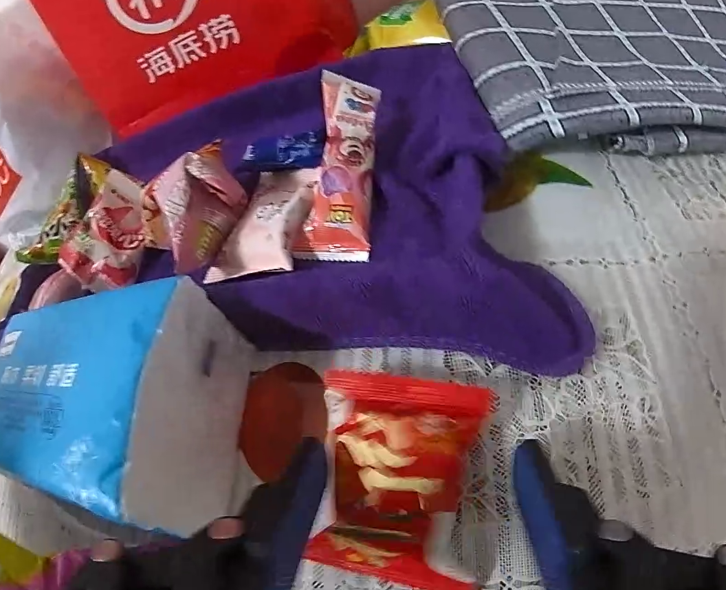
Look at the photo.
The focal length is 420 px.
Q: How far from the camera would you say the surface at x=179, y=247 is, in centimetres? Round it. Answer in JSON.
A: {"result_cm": 18}
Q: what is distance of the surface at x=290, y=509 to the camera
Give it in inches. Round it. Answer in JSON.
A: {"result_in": 3}
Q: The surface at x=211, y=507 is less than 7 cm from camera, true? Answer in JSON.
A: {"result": false}
